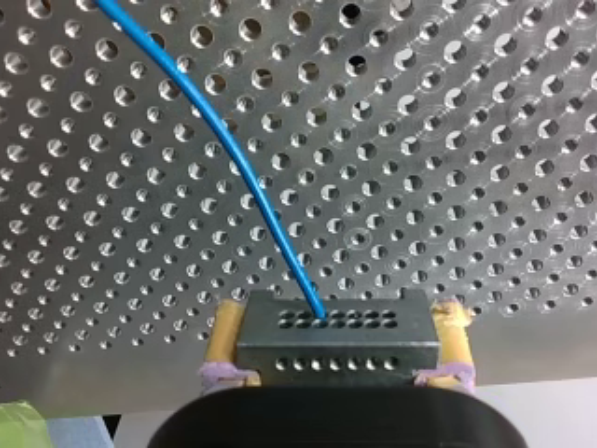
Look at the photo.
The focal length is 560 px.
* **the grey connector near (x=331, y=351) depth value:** 10.6cm
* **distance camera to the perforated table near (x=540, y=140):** 24.6cm
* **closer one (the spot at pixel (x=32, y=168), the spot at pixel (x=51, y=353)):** the spot at pixel (x=32, y=168)
